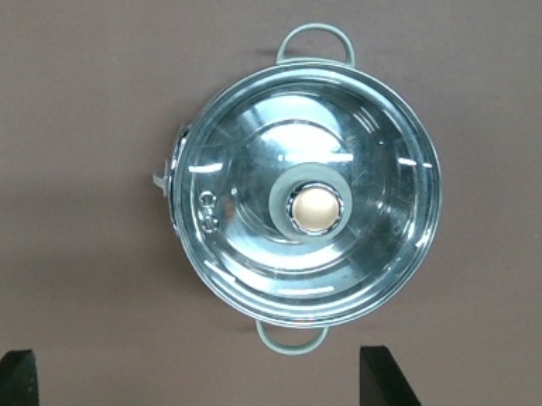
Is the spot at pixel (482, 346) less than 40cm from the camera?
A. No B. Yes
A. No

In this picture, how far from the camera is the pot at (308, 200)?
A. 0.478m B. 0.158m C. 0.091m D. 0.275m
A. 0.478m

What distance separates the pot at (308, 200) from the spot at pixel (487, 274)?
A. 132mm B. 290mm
B. 290mm

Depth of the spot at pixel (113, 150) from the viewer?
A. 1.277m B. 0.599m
B. 0.599m

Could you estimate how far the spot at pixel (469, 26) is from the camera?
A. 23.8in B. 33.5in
A. 23.8in

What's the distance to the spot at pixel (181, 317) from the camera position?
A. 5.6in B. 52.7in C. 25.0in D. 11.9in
C. 25.0in

